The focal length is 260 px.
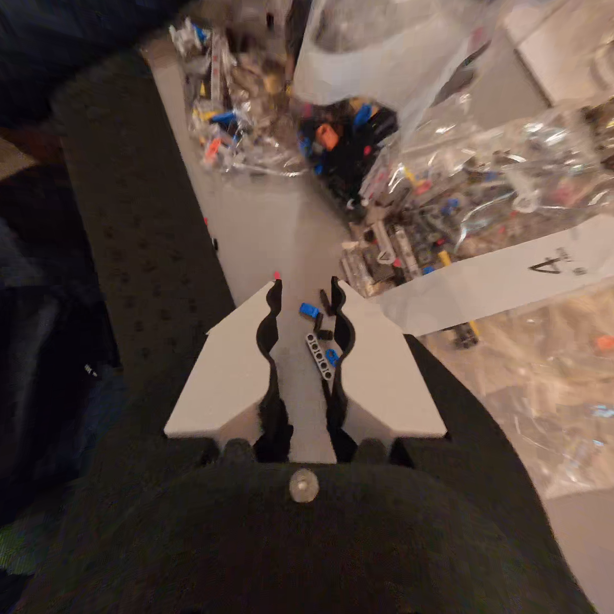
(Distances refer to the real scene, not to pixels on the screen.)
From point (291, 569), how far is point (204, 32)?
1.259 feet

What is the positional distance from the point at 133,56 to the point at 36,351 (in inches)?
11.51

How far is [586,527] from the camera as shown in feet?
0.60

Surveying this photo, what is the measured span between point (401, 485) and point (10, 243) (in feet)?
1.15

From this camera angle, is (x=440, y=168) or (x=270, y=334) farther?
(x=440, y=168)

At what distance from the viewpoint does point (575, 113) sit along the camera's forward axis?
0.613 feet

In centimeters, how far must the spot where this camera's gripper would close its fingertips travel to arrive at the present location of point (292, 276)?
7.2

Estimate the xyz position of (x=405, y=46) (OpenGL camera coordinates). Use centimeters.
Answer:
(4.0, 10.6, -10.5)

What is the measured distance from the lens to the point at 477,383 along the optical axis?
0.653 feet

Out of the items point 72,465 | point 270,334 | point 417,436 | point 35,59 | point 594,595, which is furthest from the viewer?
point 72,465

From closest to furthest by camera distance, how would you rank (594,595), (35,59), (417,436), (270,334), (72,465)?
(417,436)
(270,334)
(594,595)
(35,59)
(72,465)

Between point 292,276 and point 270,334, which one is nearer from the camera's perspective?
point 270,334

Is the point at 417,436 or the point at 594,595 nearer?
the point at 417,436

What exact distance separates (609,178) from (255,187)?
261 mm

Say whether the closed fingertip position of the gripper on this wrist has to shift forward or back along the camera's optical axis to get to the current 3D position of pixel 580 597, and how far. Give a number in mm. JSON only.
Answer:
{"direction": "back", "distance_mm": 112}

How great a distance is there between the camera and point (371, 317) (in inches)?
4.05

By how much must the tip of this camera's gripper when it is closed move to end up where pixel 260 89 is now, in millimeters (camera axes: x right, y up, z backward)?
(-42, 182, -81)

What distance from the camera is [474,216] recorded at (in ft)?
0.63

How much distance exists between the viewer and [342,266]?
0.727 feet

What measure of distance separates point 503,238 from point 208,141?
0.855 feet

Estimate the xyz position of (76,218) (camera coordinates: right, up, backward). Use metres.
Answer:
(-0.309, 0.119, -0.346)

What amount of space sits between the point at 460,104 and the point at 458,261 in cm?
15.9

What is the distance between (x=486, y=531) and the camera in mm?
44

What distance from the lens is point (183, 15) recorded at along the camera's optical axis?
26.5cm

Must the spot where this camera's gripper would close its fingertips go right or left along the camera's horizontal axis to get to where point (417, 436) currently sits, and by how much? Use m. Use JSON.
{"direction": "right", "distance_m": 0.026}

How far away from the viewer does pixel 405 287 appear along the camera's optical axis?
0.20 m

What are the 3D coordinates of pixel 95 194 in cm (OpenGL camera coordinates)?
(-18.3, 9.7, -22.2)
